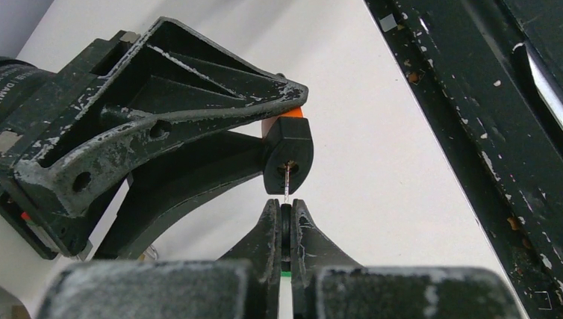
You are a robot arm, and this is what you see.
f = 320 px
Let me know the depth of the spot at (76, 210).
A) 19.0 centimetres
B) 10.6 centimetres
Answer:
B) 10.6 centimetres
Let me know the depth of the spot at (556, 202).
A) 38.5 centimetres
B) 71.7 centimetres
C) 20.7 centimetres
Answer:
C) 20.7 centimetres
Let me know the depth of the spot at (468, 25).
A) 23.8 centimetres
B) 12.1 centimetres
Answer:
A) 23.8 centimetres
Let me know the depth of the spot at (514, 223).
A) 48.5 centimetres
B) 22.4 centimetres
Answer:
B) 22.4 centimetres
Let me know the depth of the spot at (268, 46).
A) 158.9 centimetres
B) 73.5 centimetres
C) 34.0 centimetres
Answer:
C) 34.0 centimetres
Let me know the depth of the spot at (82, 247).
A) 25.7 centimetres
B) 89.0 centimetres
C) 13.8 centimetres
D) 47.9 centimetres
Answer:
C) 13.8 centimetres
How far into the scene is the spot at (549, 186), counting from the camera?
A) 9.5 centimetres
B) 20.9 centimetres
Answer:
B) 20.9 centimetres
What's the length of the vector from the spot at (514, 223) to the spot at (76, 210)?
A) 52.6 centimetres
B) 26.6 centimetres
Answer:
B) 26.6 centimetres
